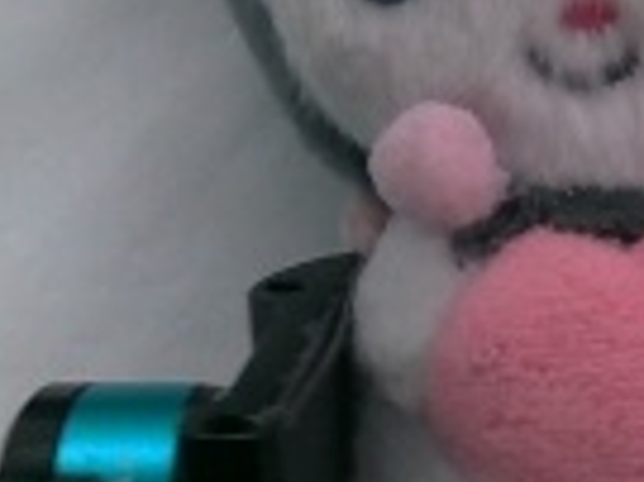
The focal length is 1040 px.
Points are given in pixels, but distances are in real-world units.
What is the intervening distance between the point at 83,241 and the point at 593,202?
0.07 metres

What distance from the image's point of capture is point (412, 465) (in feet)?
0.25

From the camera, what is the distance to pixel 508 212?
0.232 ft

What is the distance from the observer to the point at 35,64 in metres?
0.13

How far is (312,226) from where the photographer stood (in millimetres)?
122

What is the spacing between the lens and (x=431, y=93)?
6.9cm

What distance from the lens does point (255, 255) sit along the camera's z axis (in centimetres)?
12.3

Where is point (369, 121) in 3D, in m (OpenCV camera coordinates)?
(0.004, -0.008, 0.072)

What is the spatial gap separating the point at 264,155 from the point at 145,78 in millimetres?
17

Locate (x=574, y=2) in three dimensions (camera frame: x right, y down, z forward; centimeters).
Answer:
(1.6, -1.5, 6.5)

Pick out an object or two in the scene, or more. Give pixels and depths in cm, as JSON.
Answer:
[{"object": "plush toy", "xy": [589, 193], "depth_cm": 6.9}]

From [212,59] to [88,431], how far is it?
2.32 inches

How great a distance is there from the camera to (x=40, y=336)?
0.411ft

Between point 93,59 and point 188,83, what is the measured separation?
1.2 cm

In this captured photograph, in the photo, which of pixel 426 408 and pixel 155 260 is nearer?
pixel 426 408

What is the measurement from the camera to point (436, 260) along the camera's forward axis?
7.2 centimetres

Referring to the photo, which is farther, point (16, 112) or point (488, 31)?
point (16, 112)
